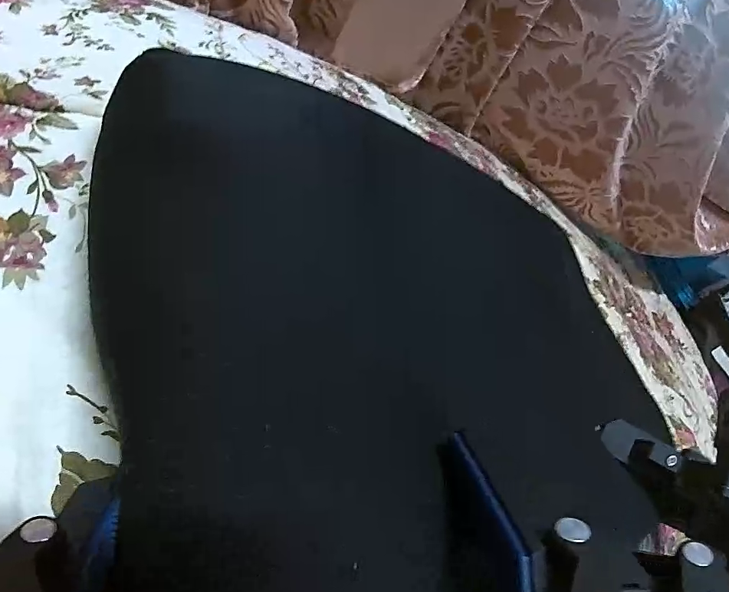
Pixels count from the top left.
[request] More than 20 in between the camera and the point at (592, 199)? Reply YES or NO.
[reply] YES
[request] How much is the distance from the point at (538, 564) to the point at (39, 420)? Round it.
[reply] 5 in
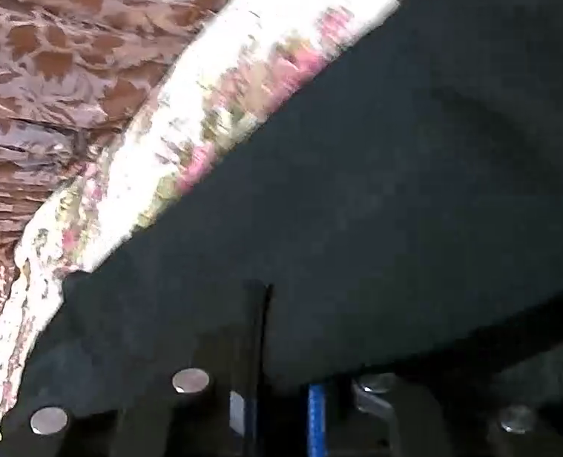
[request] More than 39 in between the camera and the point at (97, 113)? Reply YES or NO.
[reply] NO
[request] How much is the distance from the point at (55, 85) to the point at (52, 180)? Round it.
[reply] 8 in
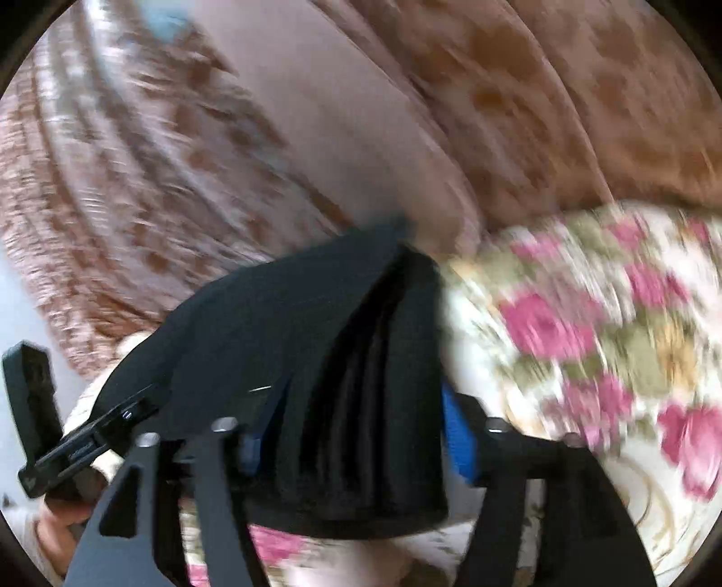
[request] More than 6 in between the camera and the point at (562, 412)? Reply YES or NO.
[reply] NO
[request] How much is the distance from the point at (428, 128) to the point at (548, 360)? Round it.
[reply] 7 in
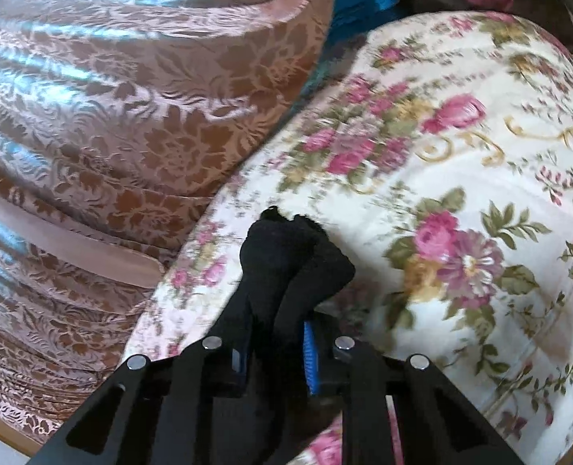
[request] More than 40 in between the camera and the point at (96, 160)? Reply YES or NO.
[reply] NO
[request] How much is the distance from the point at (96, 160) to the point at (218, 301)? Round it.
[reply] 16 in
